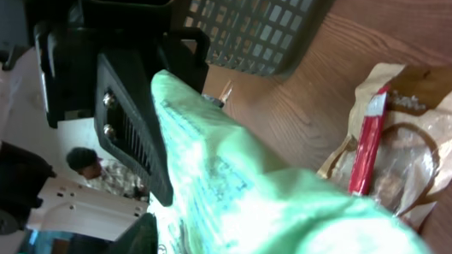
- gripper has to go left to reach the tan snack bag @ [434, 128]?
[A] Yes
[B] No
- [B]
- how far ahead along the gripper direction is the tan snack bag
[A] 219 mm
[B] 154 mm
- [B]
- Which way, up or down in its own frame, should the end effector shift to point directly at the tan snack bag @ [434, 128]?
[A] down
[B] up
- [A]
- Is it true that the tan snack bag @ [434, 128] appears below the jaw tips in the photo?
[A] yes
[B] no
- [B]
